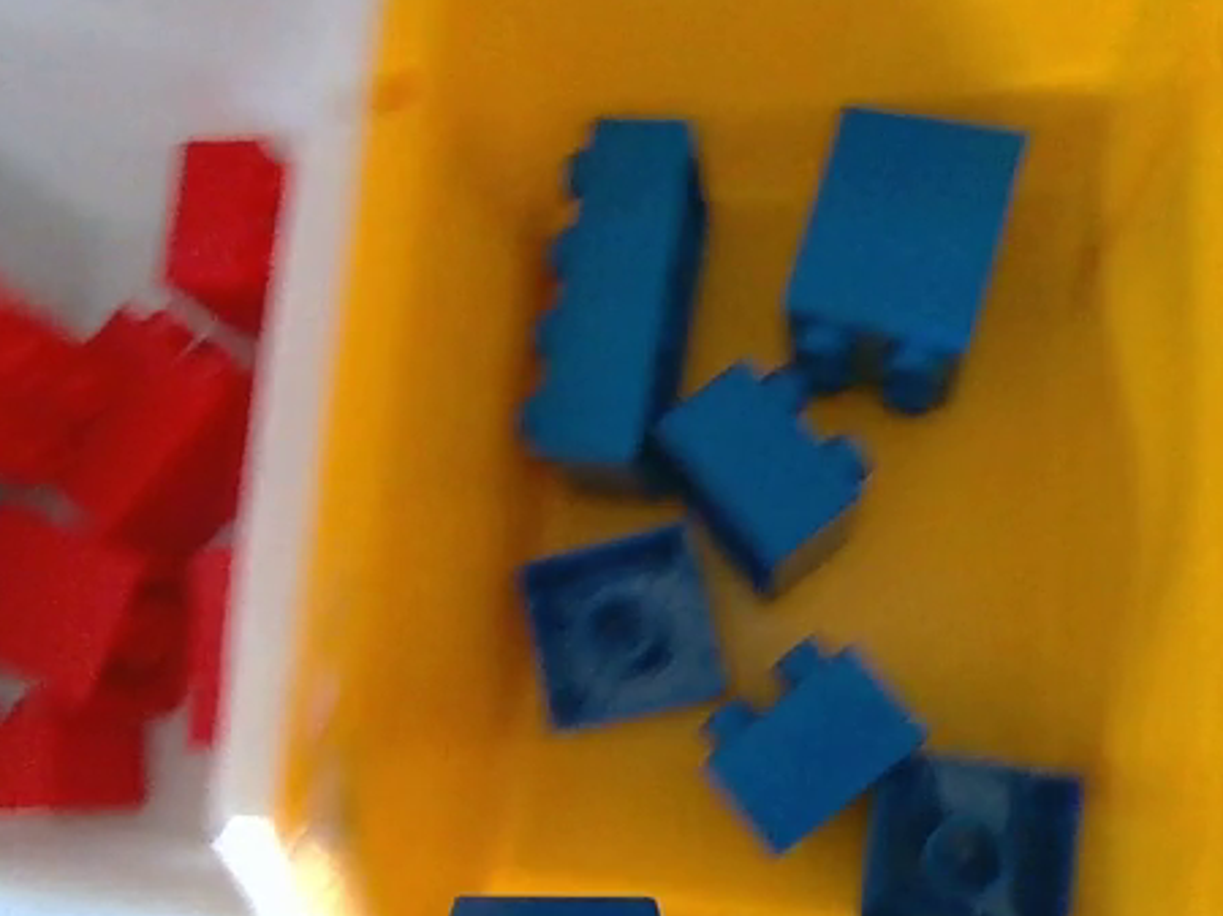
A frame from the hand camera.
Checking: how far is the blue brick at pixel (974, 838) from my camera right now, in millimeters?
Roughly 170 millimeters.
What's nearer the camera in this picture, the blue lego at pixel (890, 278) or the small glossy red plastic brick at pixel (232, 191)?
The blue lego, by the look of it.
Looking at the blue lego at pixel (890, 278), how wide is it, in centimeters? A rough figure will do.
About 3 centimeters across.
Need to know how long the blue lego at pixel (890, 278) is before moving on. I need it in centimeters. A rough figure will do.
Around 4 centimeters, longest side.
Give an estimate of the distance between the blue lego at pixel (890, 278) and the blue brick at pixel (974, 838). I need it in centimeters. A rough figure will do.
It comes to 9 centimeters.
